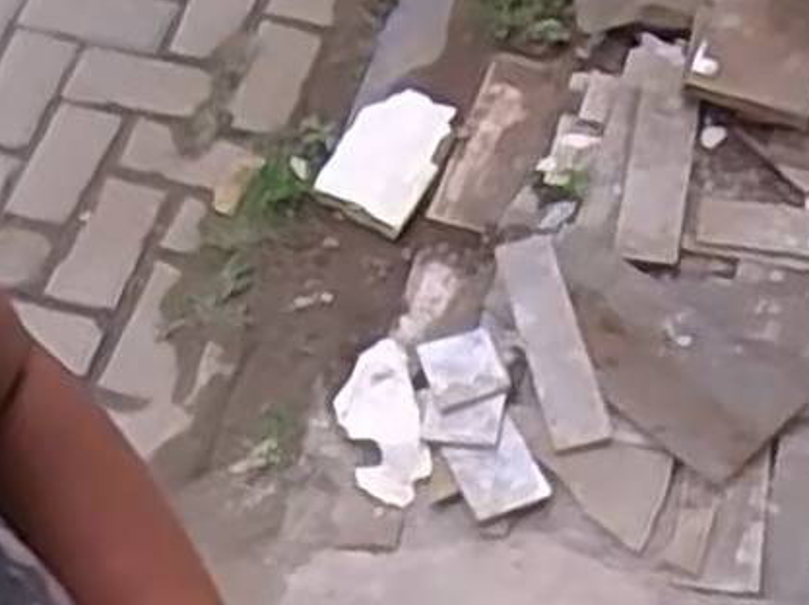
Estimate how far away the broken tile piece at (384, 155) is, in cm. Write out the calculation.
Edge pixels: (425, 94), (350, 218)
Actual size ≈ 18.4 cm
Size in pixels = √((425 - 350)² + (218 - 94)²) = 145 px
Focal length ≈ 1490 px
Distance = focal length · actual size / size in pixels = 1490 · 18.4 / 145 = 189.1 cm
